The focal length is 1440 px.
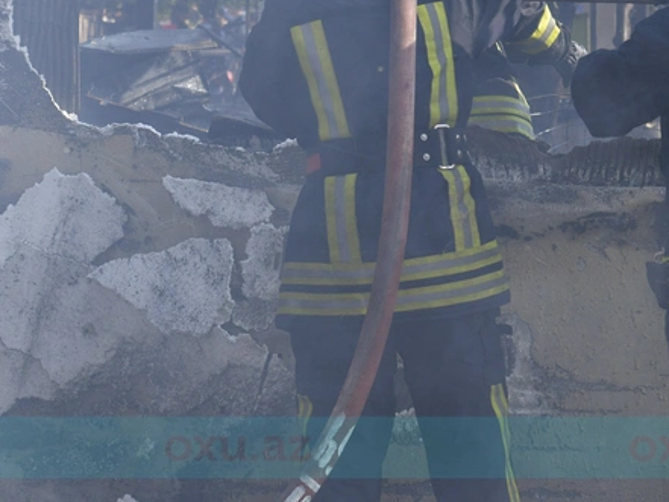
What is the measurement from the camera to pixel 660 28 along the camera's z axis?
3.21 meters

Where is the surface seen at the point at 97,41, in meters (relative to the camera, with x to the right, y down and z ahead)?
(-1.64, -1.45, 10.02)

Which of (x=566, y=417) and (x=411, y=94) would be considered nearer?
(x=411, y=94)

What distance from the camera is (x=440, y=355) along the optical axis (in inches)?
134

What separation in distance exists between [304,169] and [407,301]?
643 millimetres

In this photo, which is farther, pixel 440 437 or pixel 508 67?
pixel 508 67

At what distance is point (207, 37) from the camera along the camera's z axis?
34.7 ft

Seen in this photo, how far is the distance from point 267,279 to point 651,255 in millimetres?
1009

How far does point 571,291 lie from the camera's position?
3788 millimetres

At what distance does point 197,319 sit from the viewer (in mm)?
3857

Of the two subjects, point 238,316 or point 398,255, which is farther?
point 238,316

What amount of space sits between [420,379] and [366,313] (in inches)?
9.7

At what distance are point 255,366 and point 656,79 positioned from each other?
133cm

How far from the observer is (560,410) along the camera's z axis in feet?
12.6

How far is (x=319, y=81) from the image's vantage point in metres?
3.42

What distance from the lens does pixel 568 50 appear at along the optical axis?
4.00 meters

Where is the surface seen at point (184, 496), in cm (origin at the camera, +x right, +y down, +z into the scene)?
(-39, 65, 393)

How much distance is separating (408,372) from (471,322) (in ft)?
0.66

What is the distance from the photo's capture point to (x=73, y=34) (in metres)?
4.00

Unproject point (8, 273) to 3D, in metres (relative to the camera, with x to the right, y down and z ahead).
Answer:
(-0.85, 0.05, 3.85)

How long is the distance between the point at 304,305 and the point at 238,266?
1.42ft
